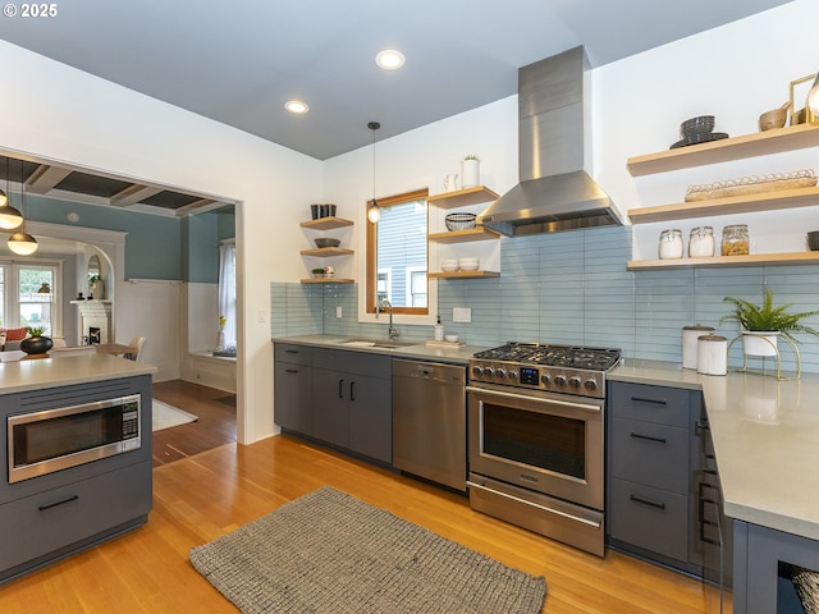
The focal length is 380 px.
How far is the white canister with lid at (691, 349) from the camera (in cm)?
209.6
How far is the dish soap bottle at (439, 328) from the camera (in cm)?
322.3
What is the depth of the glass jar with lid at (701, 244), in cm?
204.7
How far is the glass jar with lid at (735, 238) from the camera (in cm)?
196.7
